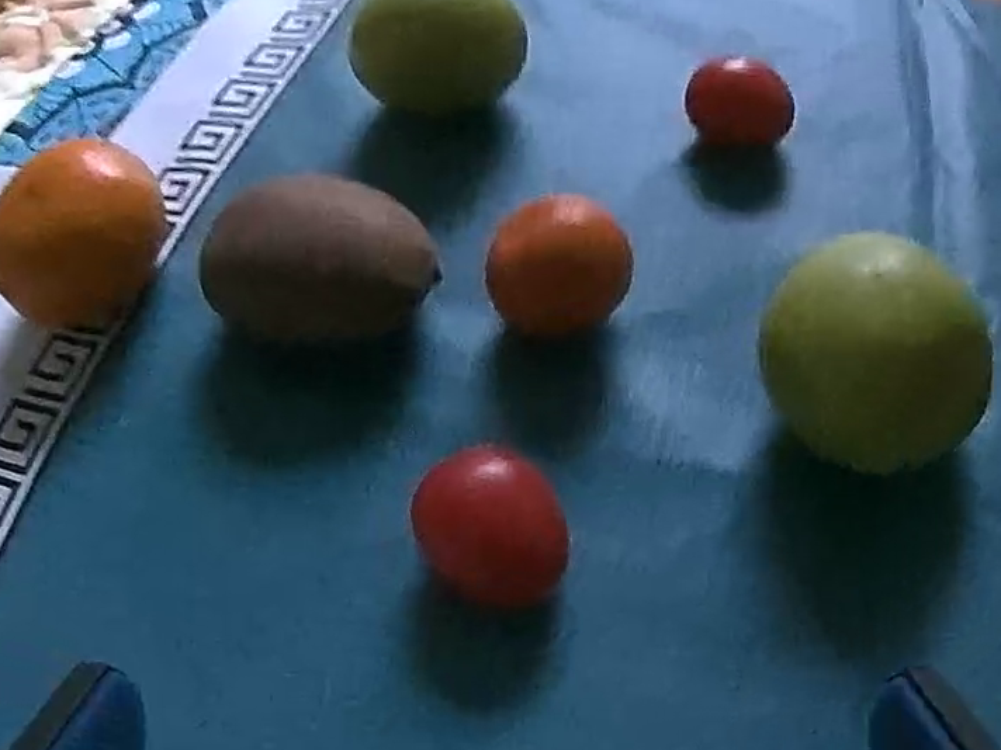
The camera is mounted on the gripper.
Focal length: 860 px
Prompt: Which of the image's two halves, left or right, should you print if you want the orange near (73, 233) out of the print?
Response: right

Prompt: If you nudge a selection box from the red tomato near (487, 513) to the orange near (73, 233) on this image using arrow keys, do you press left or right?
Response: left

